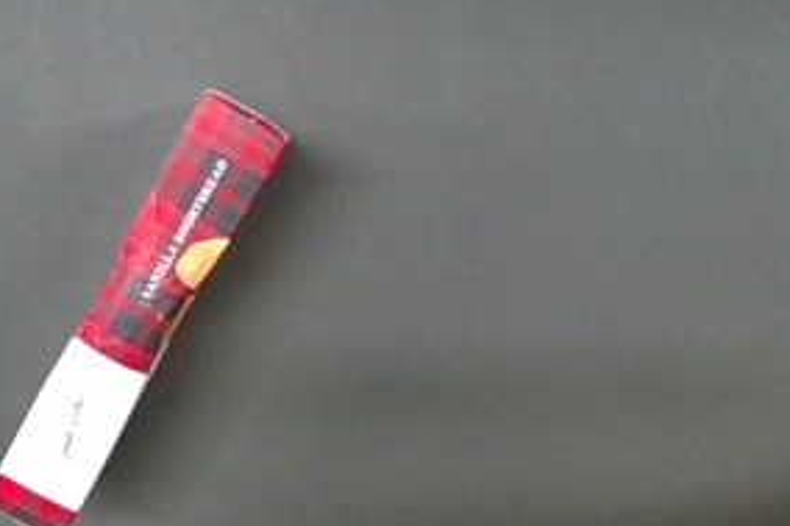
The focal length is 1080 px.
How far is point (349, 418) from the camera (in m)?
0.567
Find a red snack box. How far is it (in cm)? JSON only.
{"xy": [143, 313], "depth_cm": 47.2}
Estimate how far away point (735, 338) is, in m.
0.560
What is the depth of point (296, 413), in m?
0.566
